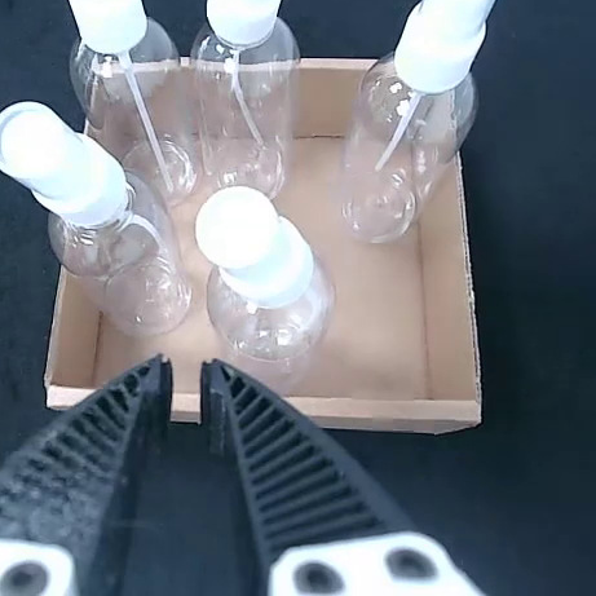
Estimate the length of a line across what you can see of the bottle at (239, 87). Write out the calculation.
Physical size: about 3.8 cm
Opposite edges: (195, 87), (296, 87)
Apparent size = 296 - 195 = 101 px
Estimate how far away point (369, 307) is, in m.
0.259
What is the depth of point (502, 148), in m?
0.282
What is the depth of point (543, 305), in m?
0.260
